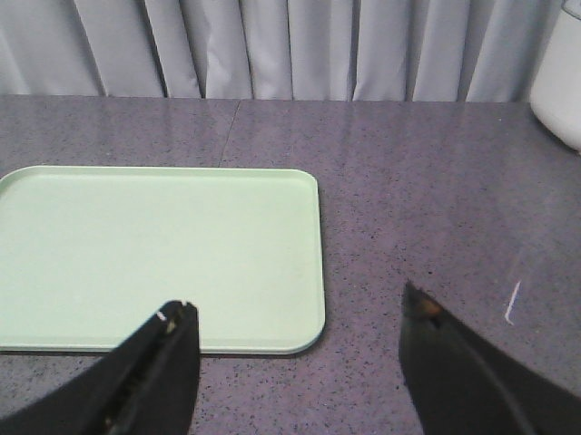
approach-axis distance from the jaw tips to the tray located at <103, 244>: 31.5 centimetres
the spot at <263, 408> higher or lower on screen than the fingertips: lower
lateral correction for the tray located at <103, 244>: left
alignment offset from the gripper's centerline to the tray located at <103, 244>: left by 19.2 centimetres, down by 12.5 centimetres
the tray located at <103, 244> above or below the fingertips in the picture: above
